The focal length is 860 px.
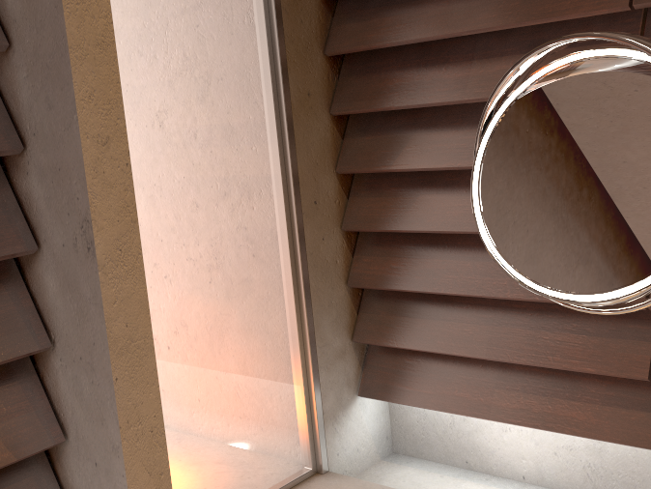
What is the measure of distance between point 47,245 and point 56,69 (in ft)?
1.10

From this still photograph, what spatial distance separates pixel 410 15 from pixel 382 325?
0.98 m

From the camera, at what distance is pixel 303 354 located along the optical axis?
2.73 m

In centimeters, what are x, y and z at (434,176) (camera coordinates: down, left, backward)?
(-21, -33, -264)

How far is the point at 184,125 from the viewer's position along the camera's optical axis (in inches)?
92.0

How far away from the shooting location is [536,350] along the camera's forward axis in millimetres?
2455

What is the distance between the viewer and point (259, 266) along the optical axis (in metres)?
2.58

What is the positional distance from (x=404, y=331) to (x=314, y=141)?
67 centimetres

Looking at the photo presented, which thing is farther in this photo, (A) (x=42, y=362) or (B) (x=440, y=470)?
(B) (x=440, y=470)

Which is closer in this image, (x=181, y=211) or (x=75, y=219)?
(x=75, y=219)

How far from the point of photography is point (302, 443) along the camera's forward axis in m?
2.75

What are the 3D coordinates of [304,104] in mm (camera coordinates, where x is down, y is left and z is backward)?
(-437, 65, -2667)

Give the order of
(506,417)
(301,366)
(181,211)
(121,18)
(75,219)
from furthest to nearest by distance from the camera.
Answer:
1. (301,366)
2. (506,417)
3. (181,211)
4. (121,18)
5. (75,219)

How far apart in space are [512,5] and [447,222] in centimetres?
65

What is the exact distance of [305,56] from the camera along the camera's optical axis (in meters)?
2.66

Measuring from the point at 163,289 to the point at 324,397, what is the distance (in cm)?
74

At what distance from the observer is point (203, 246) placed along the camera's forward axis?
7.88 feet

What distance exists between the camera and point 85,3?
1.47m

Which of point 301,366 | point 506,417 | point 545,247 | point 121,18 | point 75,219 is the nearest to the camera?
point 545,247

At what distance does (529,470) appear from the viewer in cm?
273

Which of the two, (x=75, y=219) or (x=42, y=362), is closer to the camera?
(x=75, y=219)

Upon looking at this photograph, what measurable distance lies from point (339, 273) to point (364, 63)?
687 mm

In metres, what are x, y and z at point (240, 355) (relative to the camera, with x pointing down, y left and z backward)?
(0.32, 0.25, -2.53)
